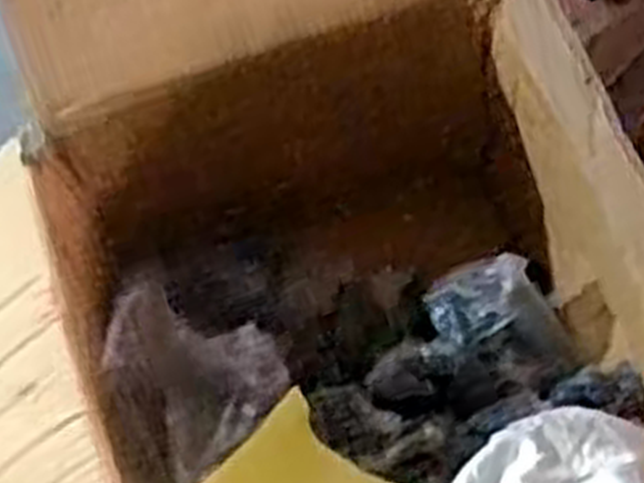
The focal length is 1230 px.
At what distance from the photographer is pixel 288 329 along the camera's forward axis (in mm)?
966

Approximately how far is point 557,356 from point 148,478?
31.8cm

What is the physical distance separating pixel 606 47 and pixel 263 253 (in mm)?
339

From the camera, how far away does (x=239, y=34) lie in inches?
36.13

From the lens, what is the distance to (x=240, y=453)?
0.821m

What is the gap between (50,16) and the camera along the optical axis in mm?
873

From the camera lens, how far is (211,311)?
93.5 centimetres

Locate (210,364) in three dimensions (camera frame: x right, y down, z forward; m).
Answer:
(-0.083, 0.094, 0.930)

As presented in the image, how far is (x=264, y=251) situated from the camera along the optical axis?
37.88 inches

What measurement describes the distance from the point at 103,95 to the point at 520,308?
0.338 meters

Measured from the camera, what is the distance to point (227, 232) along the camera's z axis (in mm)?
946

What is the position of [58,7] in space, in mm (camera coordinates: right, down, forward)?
(-178, -158, 875)

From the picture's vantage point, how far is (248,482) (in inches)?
32.18

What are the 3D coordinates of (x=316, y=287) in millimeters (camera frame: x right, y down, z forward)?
(-4, 37, 981)

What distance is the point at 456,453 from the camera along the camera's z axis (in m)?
0.869
